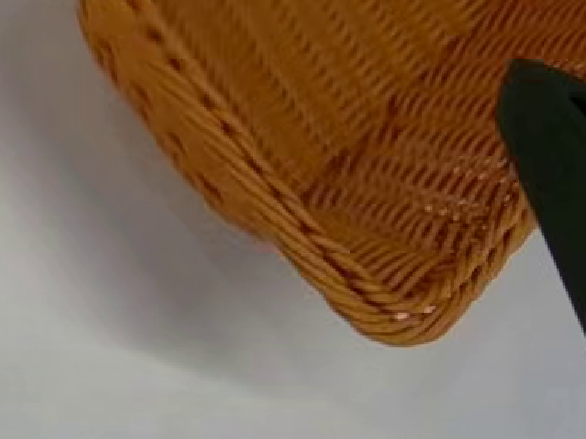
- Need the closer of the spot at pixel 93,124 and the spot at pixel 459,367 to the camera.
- Going with the spot at pixel 93,124.
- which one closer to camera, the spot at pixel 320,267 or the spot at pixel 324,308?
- Looks like the spot at pixel 320,267.
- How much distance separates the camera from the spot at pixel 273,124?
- I'd say 0.416 m.
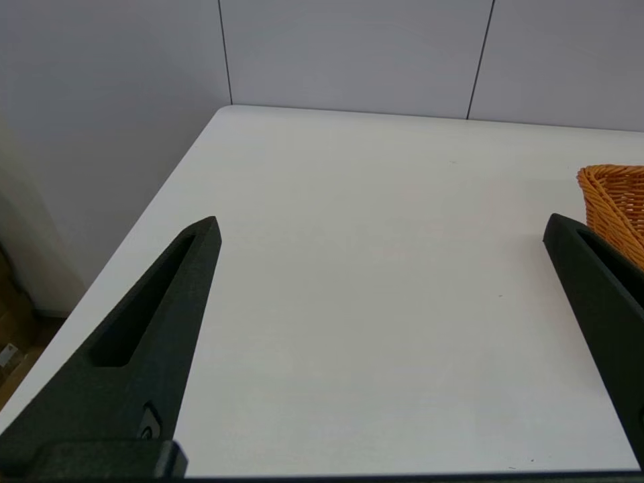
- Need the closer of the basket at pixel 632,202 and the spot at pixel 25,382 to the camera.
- Going with the spot at pixel 25,382.
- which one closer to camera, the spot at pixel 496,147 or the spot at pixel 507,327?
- Looks like the spot at pixel 507,327.
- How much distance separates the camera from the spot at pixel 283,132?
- I'd say 0.645 m.
